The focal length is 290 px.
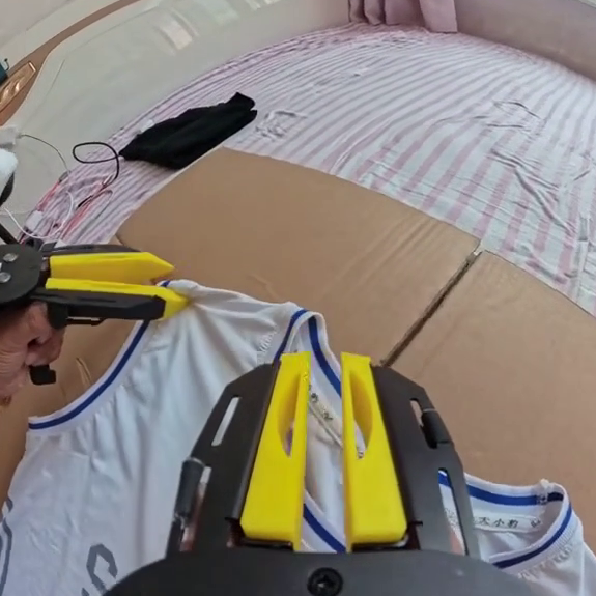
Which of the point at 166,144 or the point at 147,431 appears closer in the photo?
the point at 147,431

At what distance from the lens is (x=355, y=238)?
31.6cm

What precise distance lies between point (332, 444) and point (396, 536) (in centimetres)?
16.1

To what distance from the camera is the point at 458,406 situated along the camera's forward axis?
7.65 inches

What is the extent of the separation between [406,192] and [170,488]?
17.85 inches

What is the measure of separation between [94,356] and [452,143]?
657 mm

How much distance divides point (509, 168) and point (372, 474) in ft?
1.74

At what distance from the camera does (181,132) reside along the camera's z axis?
0.66m

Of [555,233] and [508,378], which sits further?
[555,233]

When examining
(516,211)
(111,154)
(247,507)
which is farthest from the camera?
(111,154)

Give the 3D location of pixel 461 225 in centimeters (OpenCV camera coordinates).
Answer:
(20.4, -10.1, 33.6)

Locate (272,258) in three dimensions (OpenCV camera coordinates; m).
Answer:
(-0.030, -0.045, 0.335)

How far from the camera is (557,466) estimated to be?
0.14 meters

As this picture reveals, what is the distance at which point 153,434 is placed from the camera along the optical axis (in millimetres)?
244

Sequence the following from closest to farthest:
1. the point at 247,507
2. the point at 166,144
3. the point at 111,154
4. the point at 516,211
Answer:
the point at 247,507
the point at 516,211
the point at 166,144
the point at 111,154

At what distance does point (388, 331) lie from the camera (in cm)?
24.3

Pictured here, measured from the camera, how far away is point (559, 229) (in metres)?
0.30

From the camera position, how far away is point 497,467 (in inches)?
6.30

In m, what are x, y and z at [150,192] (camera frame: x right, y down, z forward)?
(-0.318, -0.239, 0.586)

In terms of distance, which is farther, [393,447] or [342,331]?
[342,331]

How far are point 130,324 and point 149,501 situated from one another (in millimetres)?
227

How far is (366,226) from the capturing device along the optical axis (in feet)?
1.06

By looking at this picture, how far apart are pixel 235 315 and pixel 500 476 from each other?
0.882 feet
